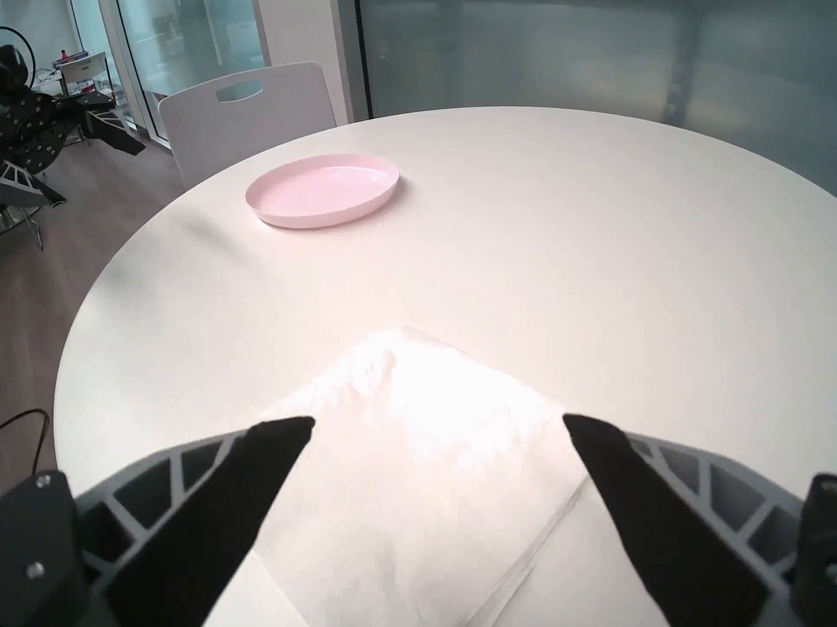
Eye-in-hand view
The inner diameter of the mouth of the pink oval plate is 17.3 centimetres.
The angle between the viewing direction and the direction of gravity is 50°.
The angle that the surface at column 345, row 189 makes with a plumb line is 90°.
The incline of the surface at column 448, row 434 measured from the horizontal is 1°.
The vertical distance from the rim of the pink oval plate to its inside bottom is 1.8 centimetres.
